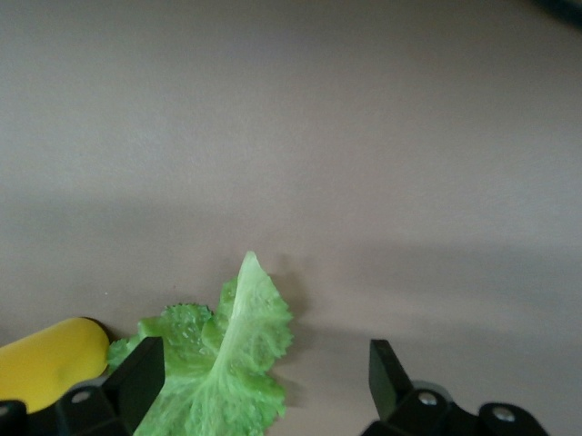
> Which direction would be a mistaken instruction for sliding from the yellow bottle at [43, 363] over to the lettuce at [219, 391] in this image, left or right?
left
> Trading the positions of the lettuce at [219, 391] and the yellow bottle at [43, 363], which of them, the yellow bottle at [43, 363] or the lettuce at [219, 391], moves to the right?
the yellow bottle
